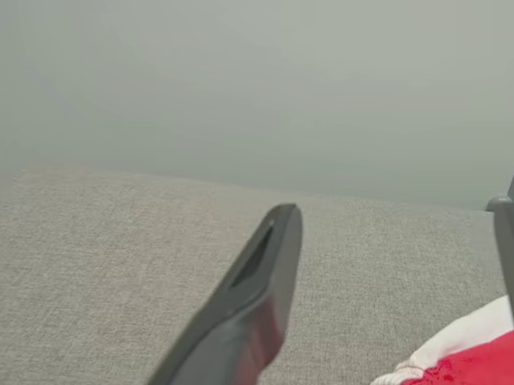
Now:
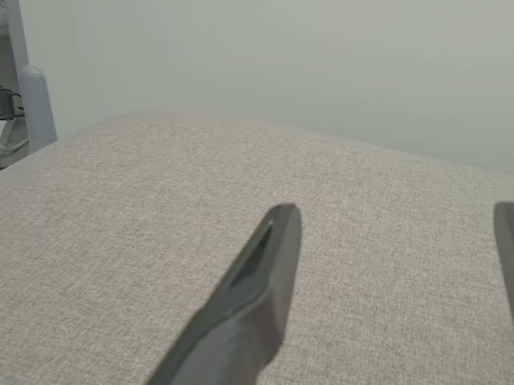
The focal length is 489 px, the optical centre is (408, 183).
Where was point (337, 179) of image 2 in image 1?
[139, 240]
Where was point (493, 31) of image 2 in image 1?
[340, 39]
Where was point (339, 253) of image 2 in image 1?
[123, 349]
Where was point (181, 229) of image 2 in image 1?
out of view
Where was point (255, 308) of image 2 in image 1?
on the gripper
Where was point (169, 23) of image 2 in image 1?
out of view
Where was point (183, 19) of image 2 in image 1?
out of view
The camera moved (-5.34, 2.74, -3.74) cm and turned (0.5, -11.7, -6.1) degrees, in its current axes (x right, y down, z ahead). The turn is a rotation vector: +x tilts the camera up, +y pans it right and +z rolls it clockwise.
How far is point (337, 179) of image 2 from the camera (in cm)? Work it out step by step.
Match in image 1: (139, 240)
Lens distortion: small
Corrected for the turn = (139, 240) rotated by (-0.5, 11.7, 6.1) degrees = (253, 218)
Disparity in x = 253 − 337 = -84 px
Pixels from centre = 253 − 408 = -155 px
Depth = (focal length × move right − pixels from centre × move ahead) ÷ disparity = (489 × (-5.34) − (-155) × (-3.74)) ÷ (-84) = (-2611.26 − 579.7) ÷ (-84) = -3190.96 ÷ (-84) = 38.0 cm
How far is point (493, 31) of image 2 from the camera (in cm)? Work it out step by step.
Match in image 1: (340, 39)
Lens distortion: small
Corrected for the turn = (340, 39) rotated by (-0.5, 11.7, 6.1) degrees = (456, 43)
Disparity in x = 456 − 493 = -37 px
Pixels from centre = 456 − 408 = 48 px
Depth = (focal length × move right − pixels from centre × move ahead) ÷ disparity = (489 × (-5.34) − 48 × (-3.74)) ÷ (-37) = (-2611.26 − (-179.52)) ÷ (-37) = -2431.74 ÷ (-37) = 65.7 cm
